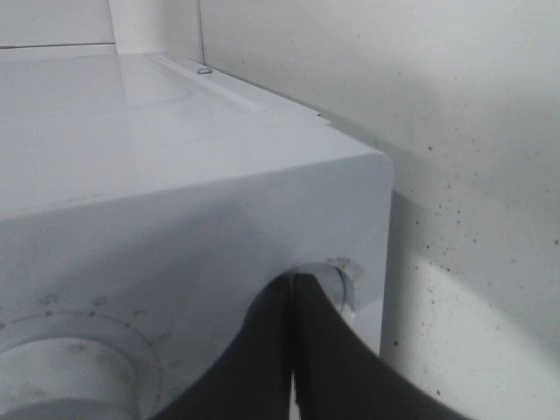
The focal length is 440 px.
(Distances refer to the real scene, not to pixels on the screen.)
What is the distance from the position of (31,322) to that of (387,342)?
12.0 centimetres

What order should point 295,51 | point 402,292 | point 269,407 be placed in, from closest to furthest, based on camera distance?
point 269,407, point 402,292, point 295,51

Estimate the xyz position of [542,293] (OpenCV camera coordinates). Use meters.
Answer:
(0.060, 0.023, 0.102)

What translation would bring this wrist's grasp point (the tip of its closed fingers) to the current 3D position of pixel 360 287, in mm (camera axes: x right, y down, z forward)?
(18, -12, 10)

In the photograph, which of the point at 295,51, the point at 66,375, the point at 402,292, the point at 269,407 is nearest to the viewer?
the point at 269,407

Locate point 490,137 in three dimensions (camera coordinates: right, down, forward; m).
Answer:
(0.051, -0.014, 0.107)

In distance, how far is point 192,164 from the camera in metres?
0.107

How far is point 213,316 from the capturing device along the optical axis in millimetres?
108

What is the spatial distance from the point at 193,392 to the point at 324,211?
57 mm

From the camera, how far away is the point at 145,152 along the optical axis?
11.5 cm

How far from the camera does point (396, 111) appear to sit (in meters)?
0.137

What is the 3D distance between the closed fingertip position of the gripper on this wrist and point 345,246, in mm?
28

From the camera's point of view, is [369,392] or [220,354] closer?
[369,392]

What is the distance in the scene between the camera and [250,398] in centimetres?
6.5

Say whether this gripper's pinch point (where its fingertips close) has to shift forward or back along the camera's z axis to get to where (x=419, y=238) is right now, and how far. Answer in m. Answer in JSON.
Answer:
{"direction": "forward", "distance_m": 0.022}

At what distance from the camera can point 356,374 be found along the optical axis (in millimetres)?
72

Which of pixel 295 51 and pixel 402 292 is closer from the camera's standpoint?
pixel 402 292

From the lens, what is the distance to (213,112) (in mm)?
160

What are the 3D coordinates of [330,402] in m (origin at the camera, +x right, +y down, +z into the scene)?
(0.007, 0.030, 0.064)

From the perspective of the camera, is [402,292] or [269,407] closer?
[269,407]

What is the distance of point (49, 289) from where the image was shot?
89mm

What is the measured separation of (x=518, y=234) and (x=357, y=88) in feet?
0.239

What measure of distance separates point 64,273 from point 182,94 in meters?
0.117

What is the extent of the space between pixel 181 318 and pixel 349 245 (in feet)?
0.155

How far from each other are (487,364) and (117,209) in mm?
105

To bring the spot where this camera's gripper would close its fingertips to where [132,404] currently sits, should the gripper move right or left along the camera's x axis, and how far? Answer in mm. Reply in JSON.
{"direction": "left", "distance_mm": 36}

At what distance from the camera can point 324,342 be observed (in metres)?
0.083
